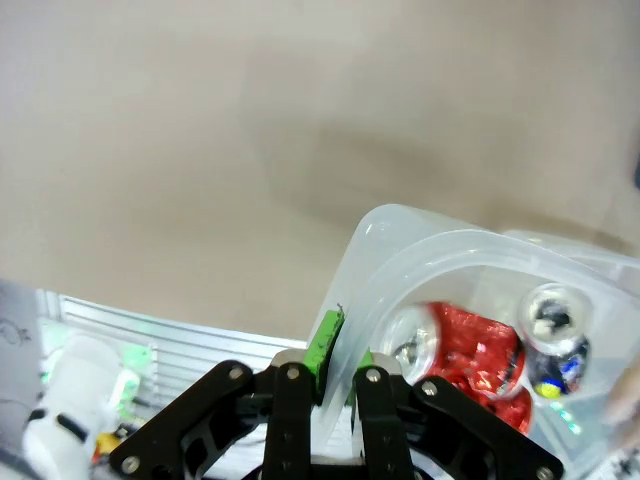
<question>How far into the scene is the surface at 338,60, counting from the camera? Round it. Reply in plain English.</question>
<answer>The depth is 0.29 m.</answer>
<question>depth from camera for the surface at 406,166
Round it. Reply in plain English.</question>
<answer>About 0.33 m from the camera.</answer>
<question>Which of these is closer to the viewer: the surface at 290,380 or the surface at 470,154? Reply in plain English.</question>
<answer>The surface at 290,380 is nearer.</answer>
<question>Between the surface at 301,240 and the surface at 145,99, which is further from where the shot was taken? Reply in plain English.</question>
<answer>The more distant is the surface at 301,240.</answer>
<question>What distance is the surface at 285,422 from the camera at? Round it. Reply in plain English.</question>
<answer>Its depth is about 0.09 m.</answer>
